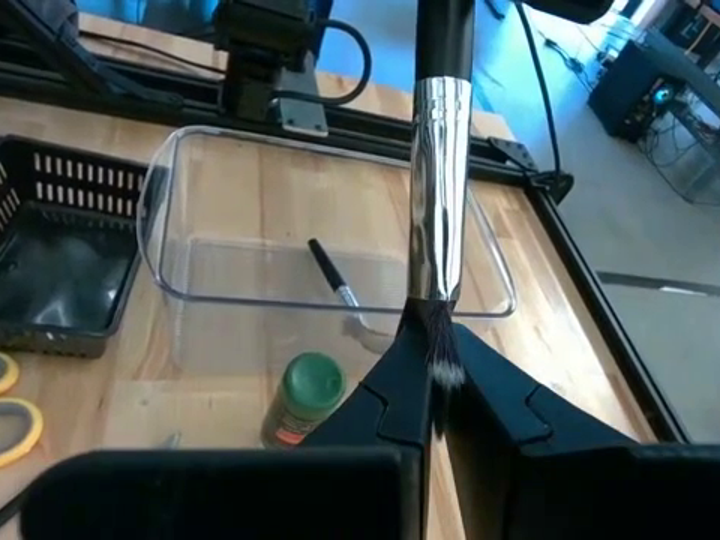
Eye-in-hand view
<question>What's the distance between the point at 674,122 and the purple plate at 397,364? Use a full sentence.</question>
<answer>I can't find the purple plate in this picture.</answer>
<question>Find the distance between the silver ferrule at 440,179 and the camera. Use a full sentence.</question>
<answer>The estimated depth of the silver ferrule at 440,179 from the camera is 10.3 cm.</answer>
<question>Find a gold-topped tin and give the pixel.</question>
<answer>I can't see the gold-topped tin here.</answer>
